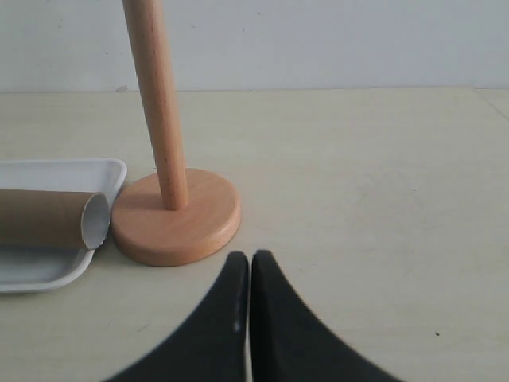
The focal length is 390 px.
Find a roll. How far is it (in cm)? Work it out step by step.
Pixel: (50, 219)
Opposite edges: (53, 246), (55, 191)
Size in pixels = √((55 − 53)² + (246 − 191)²) = 55 px
True size ≈ 4.8 cm
Depth = focal length × true size / size in pixels = 390 × 4.8 / 55 = 34.0 cm
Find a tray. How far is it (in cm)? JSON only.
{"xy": [29, 270], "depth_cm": 34.7}
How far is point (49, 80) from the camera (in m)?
0.664
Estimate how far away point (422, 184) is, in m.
0.444
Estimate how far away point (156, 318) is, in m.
0.306
